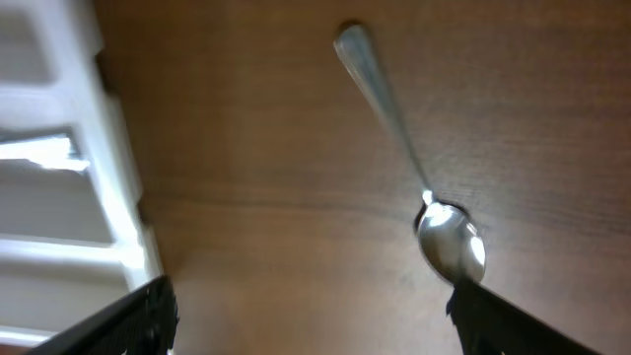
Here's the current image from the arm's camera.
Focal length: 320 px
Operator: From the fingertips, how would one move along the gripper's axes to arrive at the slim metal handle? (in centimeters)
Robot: 2.2 centimetres to the right, then 6.2 centimetres up, then 12.4 centimetres forward
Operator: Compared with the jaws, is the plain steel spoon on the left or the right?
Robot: right
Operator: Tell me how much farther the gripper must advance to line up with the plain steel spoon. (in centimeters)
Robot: 12.1 centimetres
